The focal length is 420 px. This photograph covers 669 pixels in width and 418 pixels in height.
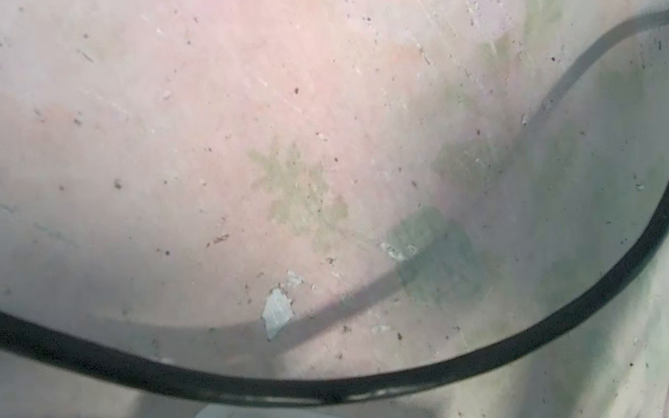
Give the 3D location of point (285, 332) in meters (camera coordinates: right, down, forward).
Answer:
(-0.015, 0.033, 0.115)

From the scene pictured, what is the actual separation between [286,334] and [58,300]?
0.06 metres

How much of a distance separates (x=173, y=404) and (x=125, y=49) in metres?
0.08

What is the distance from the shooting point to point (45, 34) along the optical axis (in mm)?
80

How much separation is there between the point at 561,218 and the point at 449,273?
0.08 metres

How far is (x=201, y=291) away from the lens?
0.328 feet

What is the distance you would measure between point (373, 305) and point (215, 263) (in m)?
0.06

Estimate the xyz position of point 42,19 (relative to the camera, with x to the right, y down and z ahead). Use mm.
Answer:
(-59, -36, 79)

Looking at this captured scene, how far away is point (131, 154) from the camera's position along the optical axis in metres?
0.09

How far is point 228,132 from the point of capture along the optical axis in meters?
0.10

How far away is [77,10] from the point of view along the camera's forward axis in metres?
0.08

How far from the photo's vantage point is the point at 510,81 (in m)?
0.18

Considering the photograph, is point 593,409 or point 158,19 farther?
point 593,409

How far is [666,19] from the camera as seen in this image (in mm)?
265

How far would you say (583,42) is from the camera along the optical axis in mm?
211

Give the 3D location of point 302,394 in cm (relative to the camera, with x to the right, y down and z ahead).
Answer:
(-1.0, 5.0, 11.7)

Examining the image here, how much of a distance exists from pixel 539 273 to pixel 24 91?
0.638ft

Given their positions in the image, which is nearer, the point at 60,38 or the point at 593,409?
the point at 60,38

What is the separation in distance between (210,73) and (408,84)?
0.07m

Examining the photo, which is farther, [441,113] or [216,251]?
[441,113]

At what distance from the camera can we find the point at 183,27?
9.7cm

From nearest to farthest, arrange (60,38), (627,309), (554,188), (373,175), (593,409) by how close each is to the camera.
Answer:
(60,38) → (373,175) → (554,188) → (593,409) → (627,309)

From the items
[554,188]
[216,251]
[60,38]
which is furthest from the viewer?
[554,188]
